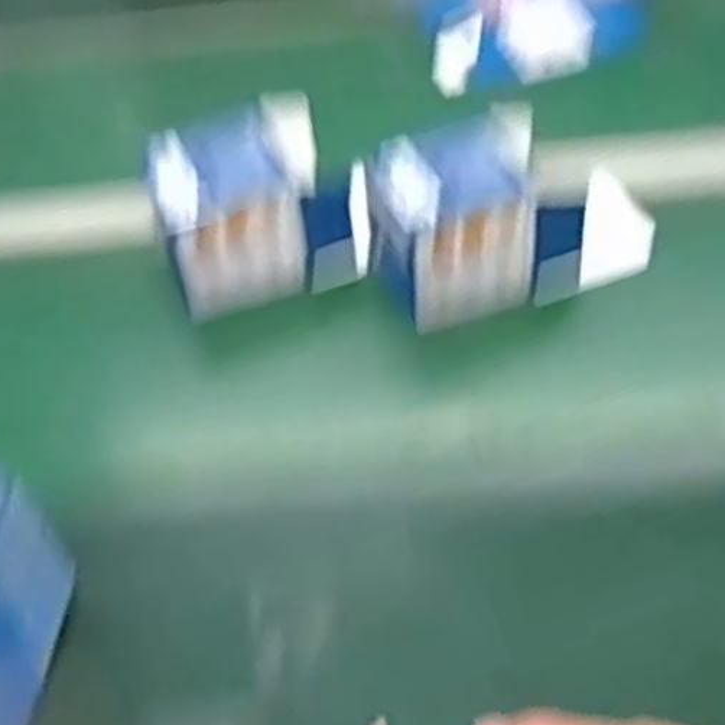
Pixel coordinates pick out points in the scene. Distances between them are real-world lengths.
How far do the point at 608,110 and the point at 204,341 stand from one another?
0.46m

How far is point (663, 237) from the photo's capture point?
71.1cm

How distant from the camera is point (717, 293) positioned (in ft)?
2.35

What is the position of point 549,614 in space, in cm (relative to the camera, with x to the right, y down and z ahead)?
(9.8, 13.2, 53.1)

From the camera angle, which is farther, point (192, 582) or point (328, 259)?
point (328, 259)

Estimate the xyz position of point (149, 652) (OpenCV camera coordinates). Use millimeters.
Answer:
(-107, 145, 507)

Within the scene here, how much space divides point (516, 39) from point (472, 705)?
59.3cm

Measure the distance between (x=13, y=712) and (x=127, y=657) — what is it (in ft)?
0.19

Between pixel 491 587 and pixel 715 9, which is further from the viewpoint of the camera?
pixel 715 9

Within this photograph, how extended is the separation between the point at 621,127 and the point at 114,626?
26.49 inches

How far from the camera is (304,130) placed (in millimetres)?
721

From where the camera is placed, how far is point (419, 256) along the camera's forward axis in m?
0.63

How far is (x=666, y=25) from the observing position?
92.6cm

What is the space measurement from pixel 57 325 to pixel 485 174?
51.8 centimetres

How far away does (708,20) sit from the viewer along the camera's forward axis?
3.068ft

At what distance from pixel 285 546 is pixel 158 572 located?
0.07m

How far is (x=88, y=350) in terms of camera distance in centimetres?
104.2

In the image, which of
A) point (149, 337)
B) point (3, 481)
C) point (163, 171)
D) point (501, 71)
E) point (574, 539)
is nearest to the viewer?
point (3, 481)

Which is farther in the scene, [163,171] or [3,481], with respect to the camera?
[163,171]

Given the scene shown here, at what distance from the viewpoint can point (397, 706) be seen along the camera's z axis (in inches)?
20.01

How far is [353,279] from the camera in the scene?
28.28 inches

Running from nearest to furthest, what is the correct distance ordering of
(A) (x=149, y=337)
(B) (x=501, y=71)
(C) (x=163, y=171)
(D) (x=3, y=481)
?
(D) (x=3, y=481)
(C) (x=163, y=171)
(B) (x=501, y=71)
(A) (x=149, y=337)

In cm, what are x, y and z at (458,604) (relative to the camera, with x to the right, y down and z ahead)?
(5.0, 12.7, 53.1)
